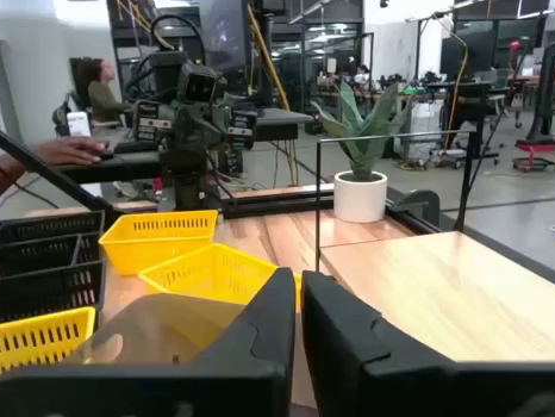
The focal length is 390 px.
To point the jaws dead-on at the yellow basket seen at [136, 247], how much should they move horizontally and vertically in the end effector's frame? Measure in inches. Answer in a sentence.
Shift 7.2 in left and 6.5 in down.

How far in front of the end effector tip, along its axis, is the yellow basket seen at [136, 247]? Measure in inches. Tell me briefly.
Close to 14.6 in.

